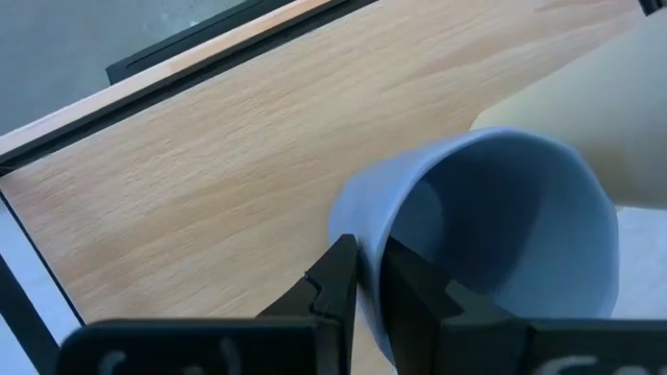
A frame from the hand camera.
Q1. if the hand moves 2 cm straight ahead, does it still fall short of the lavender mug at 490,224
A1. Yep

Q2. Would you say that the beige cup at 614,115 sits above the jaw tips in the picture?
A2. Yep

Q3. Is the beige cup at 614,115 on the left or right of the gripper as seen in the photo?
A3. right

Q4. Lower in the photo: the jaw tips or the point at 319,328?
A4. The point at 319,328

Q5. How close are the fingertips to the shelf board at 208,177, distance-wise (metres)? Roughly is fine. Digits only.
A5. 0.11

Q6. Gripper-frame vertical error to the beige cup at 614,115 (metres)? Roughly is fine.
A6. 0.04 up

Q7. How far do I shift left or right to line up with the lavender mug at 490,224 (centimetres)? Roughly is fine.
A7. 6 to the right

